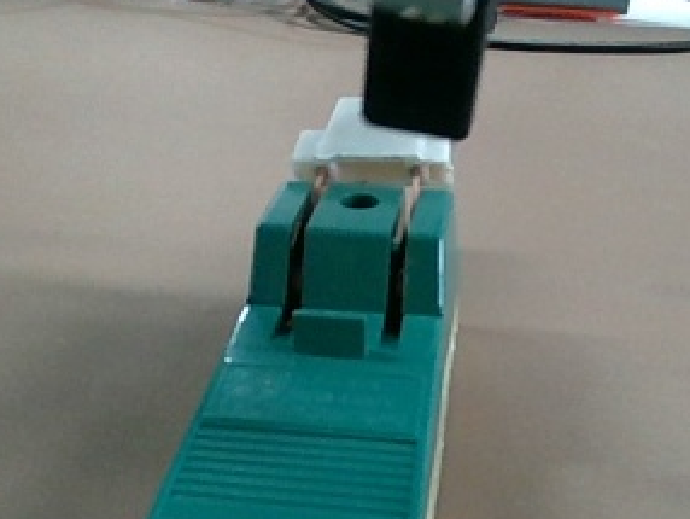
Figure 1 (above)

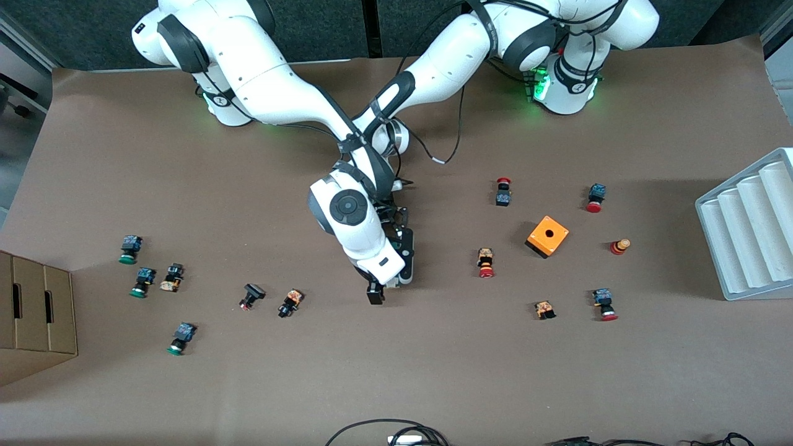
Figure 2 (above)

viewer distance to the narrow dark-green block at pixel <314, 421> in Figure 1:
6.5 inches.
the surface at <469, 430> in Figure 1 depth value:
8.4 inches.
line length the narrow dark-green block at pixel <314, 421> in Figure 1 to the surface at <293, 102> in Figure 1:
11.6 inches.
